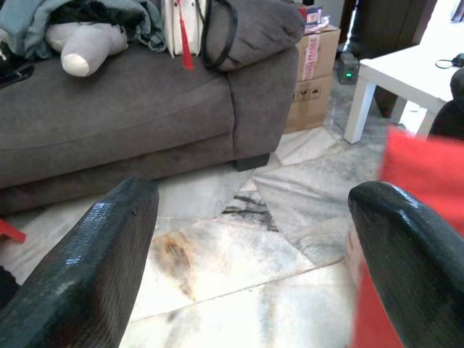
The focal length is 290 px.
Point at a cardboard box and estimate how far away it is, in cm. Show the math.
Pixel: (316, 47)
Endpoints: (318, 33), (319, 77)
Size in the image = sqrt((319 - 318)^2 + (77 - 33)^2) = 44 px
True size ≈ 16.2 cm
Distance from the camera = focal length * true size / size in the image = 290 * 16.2 / 44 = 106.8 cm
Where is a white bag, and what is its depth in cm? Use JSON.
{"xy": [171, 11], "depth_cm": 83.6}
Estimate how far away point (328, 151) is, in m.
1.193
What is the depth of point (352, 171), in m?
1.105
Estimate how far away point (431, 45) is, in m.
1.088
